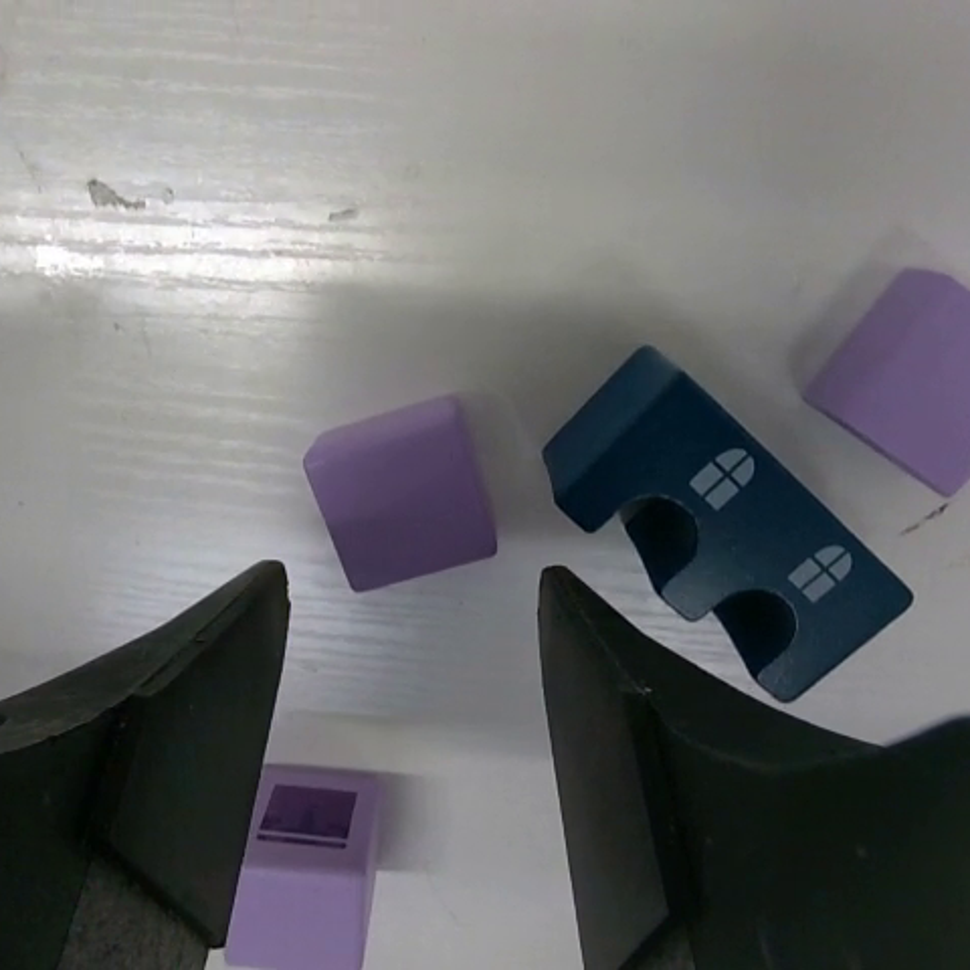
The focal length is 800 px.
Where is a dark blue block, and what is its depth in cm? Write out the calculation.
Pixel: (734, 540)
Endpoints: (585, 404), (847, 653)
Apparent size = sqrt((847 - 585)^2 + (653 - 404)^2) = 361 px
Actual size: about 6.3 cm
Depth = focal length * actual size / apparent size = 800 * 6.3 / 361 = 14.0 cm
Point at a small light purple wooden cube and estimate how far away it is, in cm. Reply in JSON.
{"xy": [304, 904], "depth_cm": 15.9}
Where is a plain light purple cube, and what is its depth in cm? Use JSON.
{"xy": [936, 374], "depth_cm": 13.7}
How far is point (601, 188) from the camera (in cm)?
14.2
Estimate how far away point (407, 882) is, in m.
0.196
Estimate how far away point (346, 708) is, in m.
0.180
